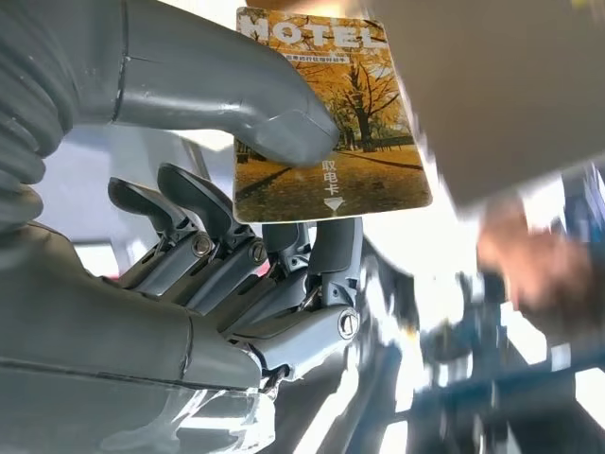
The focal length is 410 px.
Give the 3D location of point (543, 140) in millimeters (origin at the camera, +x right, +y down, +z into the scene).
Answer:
(176, -63, 289)

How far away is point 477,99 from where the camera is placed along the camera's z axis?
312 mm

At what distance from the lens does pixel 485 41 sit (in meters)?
0.319

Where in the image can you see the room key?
(375,119)

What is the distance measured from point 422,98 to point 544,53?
0.095 meters

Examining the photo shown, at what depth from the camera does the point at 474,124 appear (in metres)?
0.309

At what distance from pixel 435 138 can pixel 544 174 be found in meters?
0.083

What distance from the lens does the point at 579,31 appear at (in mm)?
297

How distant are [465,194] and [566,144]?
78 mm

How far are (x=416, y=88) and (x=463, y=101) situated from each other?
0.130ft

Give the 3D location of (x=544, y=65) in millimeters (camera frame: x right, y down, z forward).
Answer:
(184, -123, 300)

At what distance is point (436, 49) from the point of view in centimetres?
33.2

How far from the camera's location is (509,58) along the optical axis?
311mm

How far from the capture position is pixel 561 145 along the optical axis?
0.934 feet

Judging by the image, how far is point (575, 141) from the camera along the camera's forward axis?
0.282 meters
